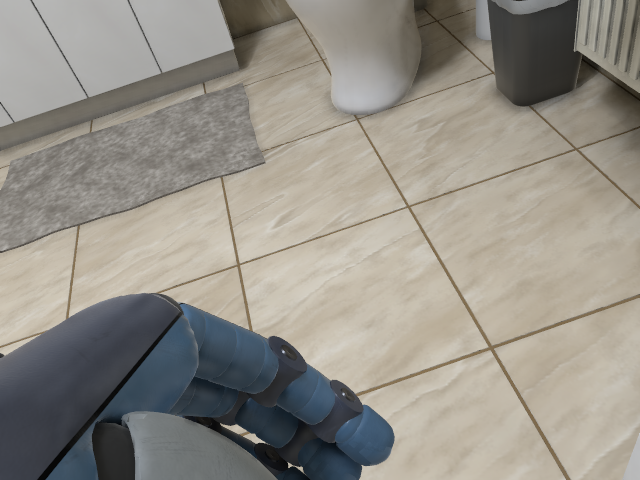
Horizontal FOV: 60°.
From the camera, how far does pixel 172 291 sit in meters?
1.23

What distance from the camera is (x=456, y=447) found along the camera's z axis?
2.796 ft

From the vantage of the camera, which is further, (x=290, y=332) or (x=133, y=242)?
(x=133, y=242)

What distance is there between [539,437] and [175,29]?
1.51 m

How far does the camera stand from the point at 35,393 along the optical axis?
0.235 ft

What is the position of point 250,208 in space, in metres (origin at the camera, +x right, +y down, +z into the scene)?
(-0.172, -0.078, 1.375)

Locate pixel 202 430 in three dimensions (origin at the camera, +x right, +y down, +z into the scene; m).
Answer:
(-0.017, 0.028, 0.082)

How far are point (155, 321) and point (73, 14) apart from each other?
1.80 metres

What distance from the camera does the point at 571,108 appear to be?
1.36 meters

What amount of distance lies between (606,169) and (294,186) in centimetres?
70.8

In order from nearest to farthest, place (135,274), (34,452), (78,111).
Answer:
(34,452) < (135,274) < (78,111)

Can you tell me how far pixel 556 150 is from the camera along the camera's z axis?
1.27 m

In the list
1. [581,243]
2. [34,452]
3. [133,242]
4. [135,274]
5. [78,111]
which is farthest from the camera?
[78,111]

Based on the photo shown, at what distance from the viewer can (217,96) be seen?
71.33 inches

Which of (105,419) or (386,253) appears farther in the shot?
(386,253)

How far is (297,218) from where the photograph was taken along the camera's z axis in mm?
1309

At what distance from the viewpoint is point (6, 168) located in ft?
5.92

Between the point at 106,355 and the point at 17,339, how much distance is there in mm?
1329

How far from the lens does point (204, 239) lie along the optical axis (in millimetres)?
1332

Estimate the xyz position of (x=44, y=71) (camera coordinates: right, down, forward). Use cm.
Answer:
(-84.8, -51.8, 171.3)

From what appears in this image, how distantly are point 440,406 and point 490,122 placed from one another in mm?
787

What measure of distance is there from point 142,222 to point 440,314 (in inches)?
32.01
